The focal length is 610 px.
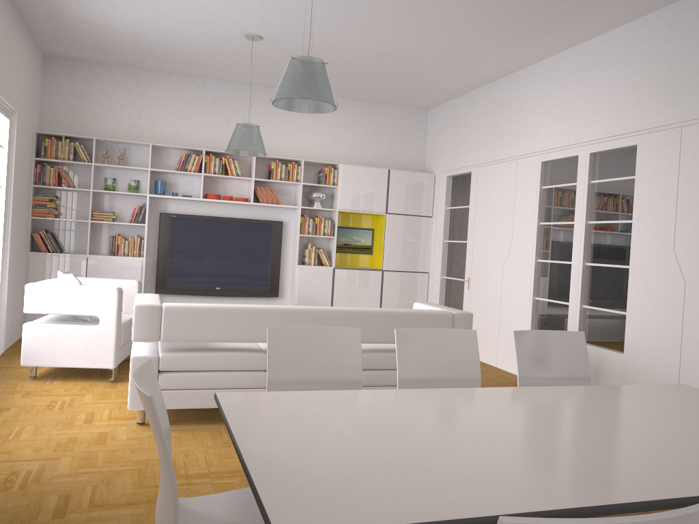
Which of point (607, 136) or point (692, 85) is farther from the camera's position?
point (607, 136)

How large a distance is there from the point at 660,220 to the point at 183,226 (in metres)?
5.70

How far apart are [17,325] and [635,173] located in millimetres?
6723

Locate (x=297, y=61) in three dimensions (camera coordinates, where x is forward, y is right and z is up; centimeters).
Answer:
(394, -34, 122)

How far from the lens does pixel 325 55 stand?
697 cm

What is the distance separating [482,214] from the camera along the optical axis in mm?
7663

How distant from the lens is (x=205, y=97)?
8.29m

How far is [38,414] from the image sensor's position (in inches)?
169

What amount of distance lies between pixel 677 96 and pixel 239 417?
4531mm

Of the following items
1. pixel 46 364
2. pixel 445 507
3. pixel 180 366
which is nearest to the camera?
pixel 445 507

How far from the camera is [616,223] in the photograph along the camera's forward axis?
554 centimetres

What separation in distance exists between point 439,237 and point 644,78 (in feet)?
13.0

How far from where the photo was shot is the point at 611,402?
2.64 m

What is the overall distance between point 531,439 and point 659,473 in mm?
396

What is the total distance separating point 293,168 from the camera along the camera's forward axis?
8.41 metres

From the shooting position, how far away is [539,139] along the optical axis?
6.63 metres

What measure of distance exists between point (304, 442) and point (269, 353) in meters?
1.02

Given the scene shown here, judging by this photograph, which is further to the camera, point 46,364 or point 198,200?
point 198,200

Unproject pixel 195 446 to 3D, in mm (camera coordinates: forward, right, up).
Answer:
(3848, -979, -1255)

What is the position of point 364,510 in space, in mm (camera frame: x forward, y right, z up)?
(1418, 34, -611)

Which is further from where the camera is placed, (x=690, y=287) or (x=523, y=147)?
(x=523, y=147)

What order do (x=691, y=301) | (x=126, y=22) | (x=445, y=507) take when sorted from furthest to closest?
1. (x=126, y=22)
2. (x=691, y=301)
3. (x=445, y=507)

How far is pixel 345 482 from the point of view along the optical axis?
157 centimetres
